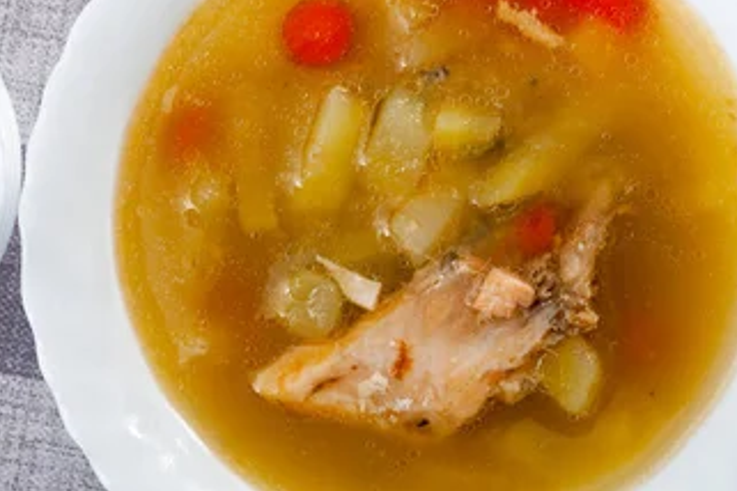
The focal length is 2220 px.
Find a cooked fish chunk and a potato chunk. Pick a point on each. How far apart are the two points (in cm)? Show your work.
Cooked fish chunk: at (446, 338), depth ≈ 60.9 cm
Potato chunk: at (331, 154), depth ≈ 60.7 cm
Gap across the image ≈ 5.9 cm
Depth gap = 60.9 − 60.7 = 0.2 cm
Total distance = √(gap across the image² + depth gap²) = √(5.9² + 0.2²) = 5.9 cm
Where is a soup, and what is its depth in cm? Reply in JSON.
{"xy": [439, 221], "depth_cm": 61.3}
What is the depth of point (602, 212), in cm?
61.6
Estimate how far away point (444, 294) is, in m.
0.609
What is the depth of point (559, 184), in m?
0.617
